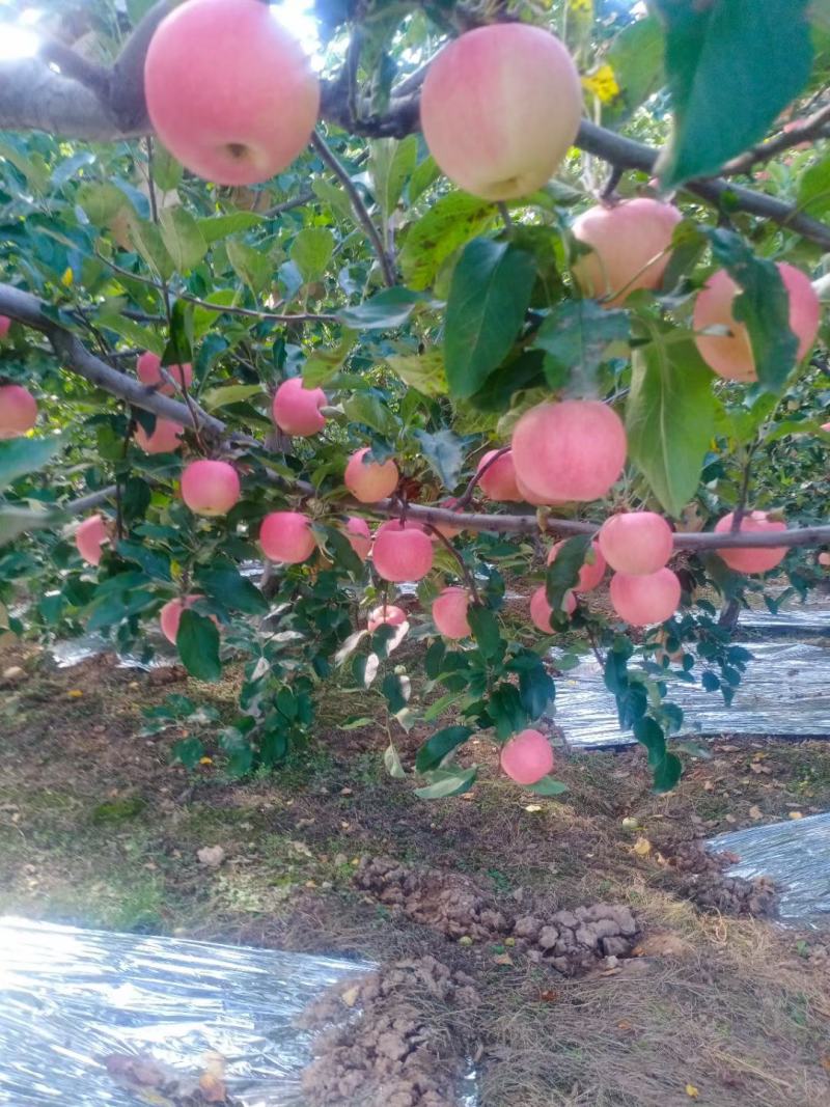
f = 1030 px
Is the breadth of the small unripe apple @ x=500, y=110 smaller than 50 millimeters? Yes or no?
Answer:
no
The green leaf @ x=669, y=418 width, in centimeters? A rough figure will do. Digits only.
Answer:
5
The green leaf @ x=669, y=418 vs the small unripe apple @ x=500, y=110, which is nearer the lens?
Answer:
small unripe apple
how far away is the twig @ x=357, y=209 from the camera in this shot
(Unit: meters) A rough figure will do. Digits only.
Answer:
0.62
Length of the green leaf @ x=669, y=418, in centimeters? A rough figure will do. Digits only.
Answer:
9
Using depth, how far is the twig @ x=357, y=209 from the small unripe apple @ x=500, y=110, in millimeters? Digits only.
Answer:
186
